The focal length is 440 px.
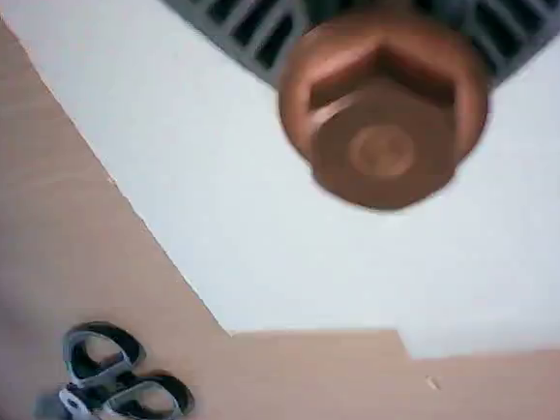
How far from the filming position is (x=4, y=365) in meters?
0.21

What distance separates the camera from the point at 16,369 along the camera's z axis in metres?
0.21

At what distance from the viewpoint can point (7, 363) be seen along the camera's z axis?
211 mm

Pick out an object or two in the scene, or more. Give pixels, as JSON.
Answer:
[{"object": "copper bolt", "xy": [385, 118]}]

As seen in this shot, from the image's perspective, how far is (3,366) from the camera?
0.21m

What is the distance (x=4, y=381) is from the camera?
0.694ft
